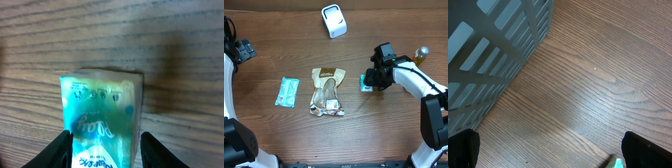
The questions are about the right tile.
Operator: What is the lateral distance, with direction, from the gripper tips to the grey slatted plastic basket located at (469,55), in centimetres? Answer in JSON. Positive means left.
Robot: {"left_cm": 5.8}
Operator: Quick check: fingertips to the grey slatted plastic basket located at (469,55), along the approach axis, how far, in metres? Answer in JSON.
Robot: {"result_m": 0.038}
